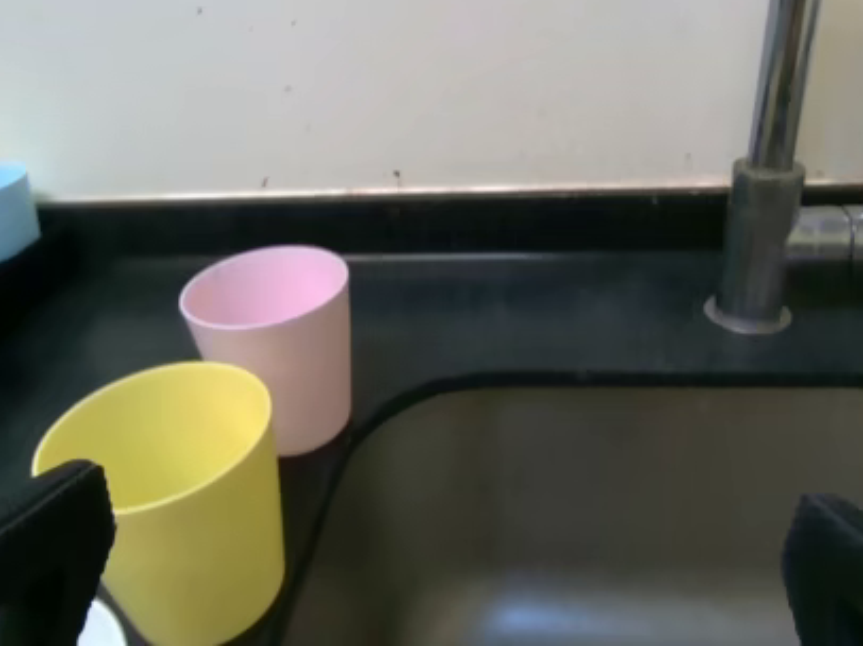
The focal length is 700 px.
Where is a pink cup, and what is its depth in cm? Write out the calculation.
Position in the image: (264, 302)
Edge pixels: (198, 350), (349, 350)
Span in pixels = 349 - 198 = 151 px
Physical span: about 6.7 cm
Depth = focal length * physical span / span in pixels = 700 * 6.7 / 151 = 31.1 cm
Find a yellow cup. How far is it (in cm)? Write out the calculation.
Position in the image: (168, 426)
Edge pixels: (118, 381), (264, 608)
Span in pixels = sqrt((264 - 118)^2 + (608 - 381)^2) = 270 px
Physical span: about 9.9 cm
Depth = focal length * physical span / span in pixels = 700 * 9.9 / 270 = 25.7 cm
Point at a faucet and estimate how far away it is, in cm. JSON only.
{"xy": [779, 232], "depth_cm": 37.6}
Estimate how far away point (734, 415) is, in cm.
38.2
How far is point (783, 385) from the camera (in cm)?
37.0
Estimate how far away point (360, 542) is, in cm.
34.6
